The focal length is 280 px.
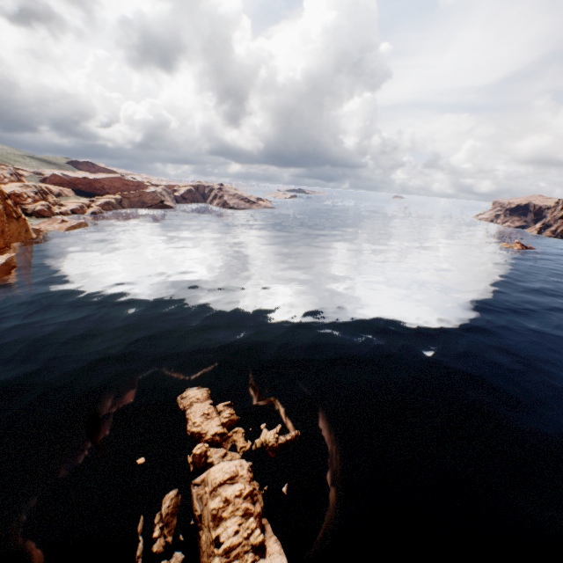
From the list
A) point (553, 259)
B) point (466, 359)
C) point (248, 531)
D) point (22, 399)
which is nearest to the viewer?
point (248, 531)

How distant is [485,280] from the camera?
56.4 metres

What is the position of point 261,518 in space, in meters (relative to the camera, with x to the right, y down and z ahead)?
(-0.99, 11.90, 14.13)

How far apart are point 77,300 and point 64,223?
53.5 m

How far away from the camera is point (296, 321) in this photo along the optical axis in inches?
1394

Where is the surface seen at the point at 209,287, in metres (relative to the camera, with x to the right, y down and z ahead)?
(-11.22, 0.90, 44.06)

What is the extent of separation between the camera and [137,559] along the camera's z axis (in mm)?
13062

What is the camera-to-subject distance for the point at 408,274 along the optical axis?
185ft

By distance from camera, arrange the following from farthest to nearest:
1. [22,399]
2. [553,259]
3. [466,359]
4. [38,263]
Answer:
[553,259] → [38,263] → [466,359] → [22,399]

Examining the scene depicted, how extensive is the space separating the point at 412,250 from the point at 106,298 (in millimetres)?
72315

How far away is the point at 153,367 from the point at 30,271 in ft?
119

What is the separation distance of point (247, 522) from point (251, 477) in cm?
218

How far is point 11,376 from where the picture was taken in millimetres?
23406

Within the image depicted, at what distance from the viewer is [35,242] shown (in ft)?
202

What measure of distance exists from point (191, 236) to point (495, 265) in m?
77.2

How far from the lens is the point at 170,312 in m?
35.5

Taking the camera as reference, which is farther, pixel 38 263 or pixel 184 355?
pixel 38 263

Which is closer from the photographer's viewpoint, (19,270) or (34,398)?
(34,398)

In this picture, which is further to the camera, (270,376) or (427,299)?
(427,299)

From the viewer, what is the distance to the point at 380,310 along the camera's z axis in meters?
39.8

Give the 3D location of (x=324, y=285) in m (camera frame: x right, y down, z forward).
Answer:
(7.27, 0.67, 47.97)

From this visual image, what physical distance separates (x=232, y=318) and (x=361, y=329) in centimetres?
1592

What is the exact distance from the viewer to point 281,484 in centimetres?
1670
